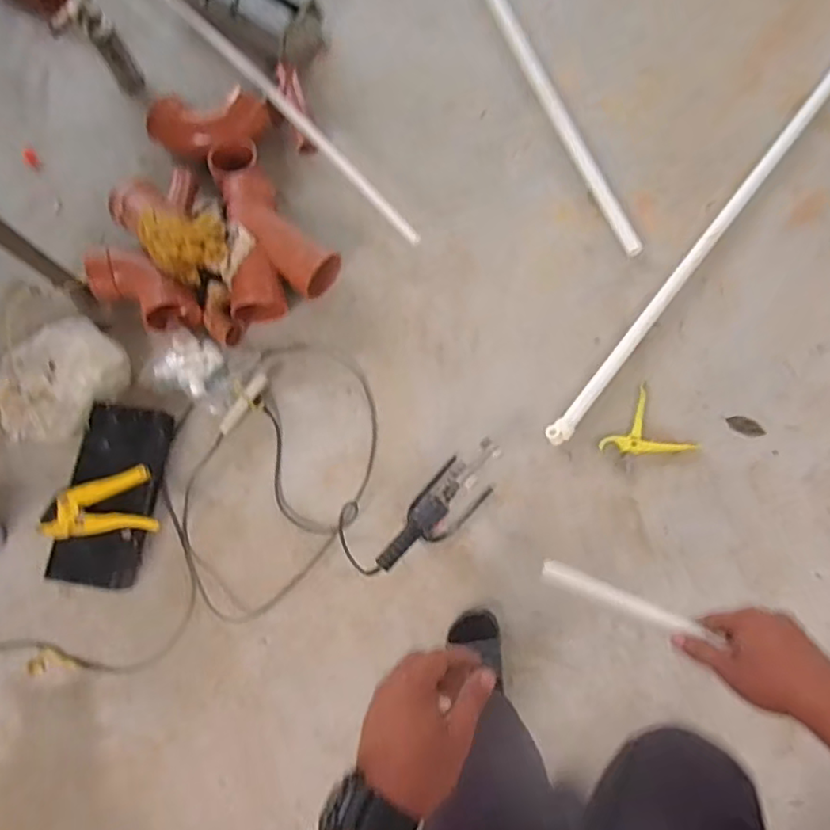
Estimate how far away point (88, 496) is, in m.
1.167
